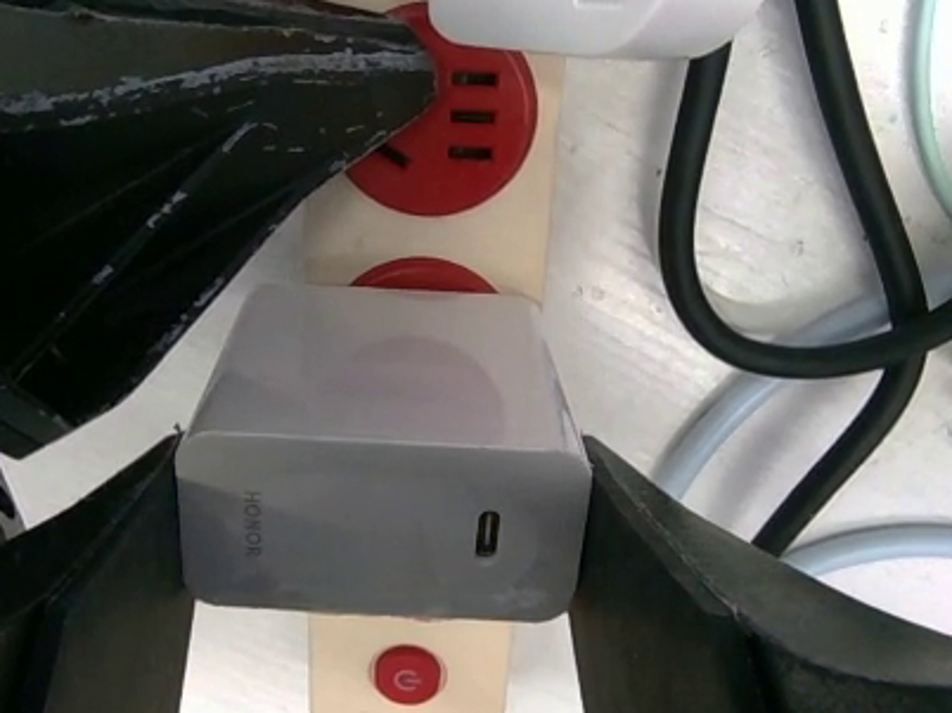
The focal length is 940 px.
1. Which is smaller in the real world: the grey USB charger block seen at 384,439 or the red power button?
red power button
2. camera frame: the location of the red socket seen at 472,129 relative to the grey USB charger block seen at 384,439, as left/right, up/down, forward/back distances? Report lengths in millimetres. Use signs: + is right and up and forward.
15, 49, 36
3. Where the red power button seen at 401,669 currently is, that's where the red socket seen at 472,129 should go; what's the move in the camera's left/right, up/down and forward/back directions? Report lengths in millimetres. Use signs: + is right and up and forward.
-11, -106, 43
